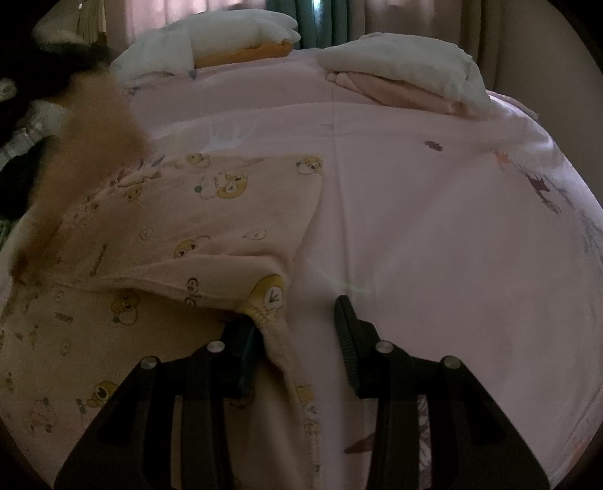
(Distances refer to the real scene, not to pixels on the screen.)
How far are point 382,59 and point 255,389 from each other? -> Around 38.8 cm
If I'm looking through this camera, how far away is point 382,59? -> Around 23.5 cm
Find out if point 342,160 is farther than 10 cm from the camera
(Y/N) -> Y
Compare the depth of point 140,366 and point 264,257. Which is farther? -> Point 264,257
